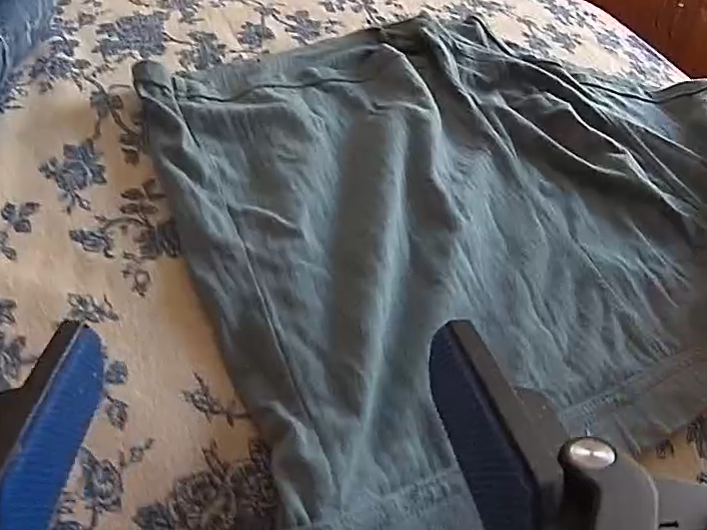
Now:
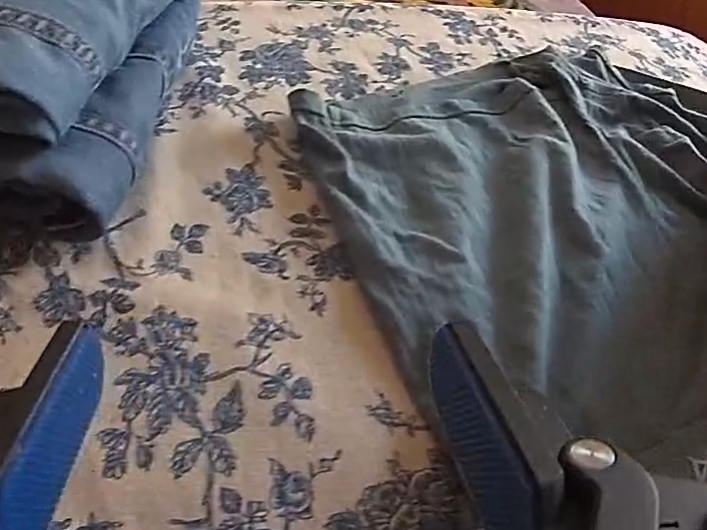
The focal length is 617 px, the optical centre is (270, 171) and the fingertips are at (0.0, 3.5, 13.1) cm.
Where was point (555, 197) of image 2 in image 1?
[411, 167]
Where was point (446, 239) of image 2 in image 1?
[281, 213]
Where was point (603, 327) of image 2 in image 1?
[454, 305]
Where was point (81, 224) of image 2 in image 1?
out of view
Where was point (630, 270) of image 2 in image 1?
[493, 243]
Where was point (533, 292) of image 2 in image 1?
[372, 267]
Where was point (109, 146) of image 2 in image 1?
out of view
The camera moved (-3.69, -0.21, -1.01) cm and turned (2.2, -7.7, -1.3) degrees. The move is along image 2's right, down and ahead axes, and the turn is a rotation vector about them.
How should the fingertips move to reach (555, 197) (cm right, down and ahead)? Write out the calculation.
Match in image 1: (411, 167)
Lens distortion: too large to triangulate
Depth by eye ≈ 27.2 cm
Right of the camera ≈ 13.6 cm
Down from the camera ≈ 1.3 cm
Offset = (right, down, depth) - fingertips = (13.6, 1.3, 27.2) - (0.0, 3.5, 13.1) = (13.6, -2.2, 14.1) cm
Between the fingers? no
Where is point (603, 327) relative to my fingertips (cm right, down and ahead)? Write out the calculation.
Match in image 1: (454, 305)
Lens distortion: too large to triangulate
Depth by eye ≈ 20.9 cm
Right of the camera ≈ 13.0 cm
Down from the camera ≈ 6.1 cm
Offset = (right, down, depth) - fingertips = (13.0, 6.1, 20.9) - (0.0, 3.5, 13.1) = (13.0, 2.6, 7.8) cm
Between the fingers? no
